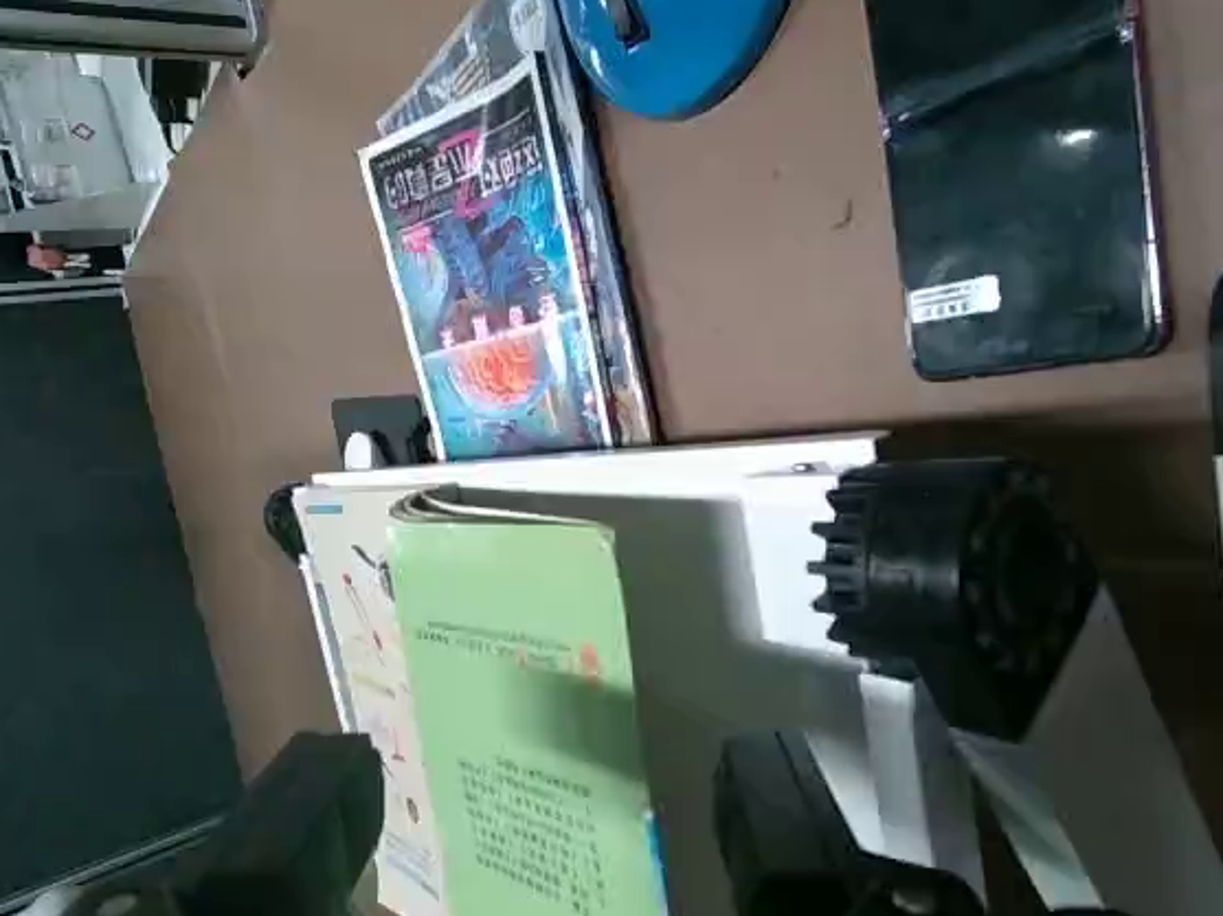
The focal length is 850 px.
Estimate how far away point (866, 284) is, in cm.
29.6
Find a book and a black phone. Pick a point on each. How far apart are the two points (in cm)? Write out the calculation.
Book: pixel (462, 183), depth ≈ 45.5 cm
Black phone: pixel (1008, 53), depth ≈ 23.3 cm
Gap across the image ≈ 19.3 cm
Depth gap = 45.5 − 23.3 = 22.2 cm
Distance = √(gap across the image² + depth gap²) = √(19.3² + 22.2²) = 29.4 cm
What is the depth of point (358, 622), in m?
0.437
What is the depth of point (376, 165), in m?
0.482
